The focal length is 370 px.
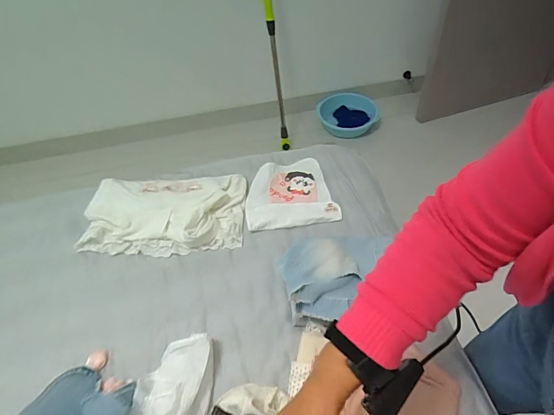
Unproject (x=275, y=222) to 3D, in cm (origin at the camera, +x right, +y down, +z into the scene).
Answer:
(-0.1, 3.7, 89.3)

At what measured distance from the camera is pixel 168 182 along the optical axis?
0.99 metres

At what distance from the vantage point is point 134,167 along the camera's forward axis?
7.132ft

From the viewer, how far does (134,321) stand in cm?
78.2

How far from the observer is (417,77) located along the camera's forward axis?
2.56 m

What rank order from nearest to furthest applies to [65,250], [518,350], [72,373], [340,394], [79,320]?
[340,394] < [518,350] < [72,373] < [79,320] < [65,250]

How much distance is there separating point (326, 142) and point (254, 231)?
3.994 ft

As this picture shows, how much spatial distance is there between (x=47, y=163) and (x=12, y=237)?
1265mm

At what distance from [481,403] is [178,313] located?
598 millimetres

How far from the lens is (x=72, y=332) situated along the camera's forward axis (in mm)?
784

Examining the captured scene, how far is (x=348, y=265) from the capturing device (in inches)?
27.58

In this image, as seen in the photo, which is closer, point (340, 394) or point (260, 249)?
point (340, 394)

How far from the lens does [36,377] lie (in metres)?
0.73

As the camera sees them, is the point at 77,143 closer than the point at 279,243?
No

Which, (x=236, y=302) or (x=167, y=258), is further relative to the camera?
(x=167, y=258)

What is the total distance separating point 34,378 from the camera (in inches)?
28.71

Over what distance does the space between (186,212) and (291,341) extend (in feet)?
1.31

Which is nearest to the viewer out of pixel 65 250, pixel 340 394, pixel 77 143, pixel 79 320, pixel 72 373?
pixel 340 394

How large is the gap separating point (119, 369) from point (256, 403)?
308 millimetres

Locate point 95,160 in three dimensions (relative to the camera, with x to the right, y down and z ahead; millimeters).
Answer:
(-970, -256, 2093)

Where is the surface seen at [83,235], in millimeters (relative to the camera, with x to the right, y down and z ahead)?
(-444, 66, 900)

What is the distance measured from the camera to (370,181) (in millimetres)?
986
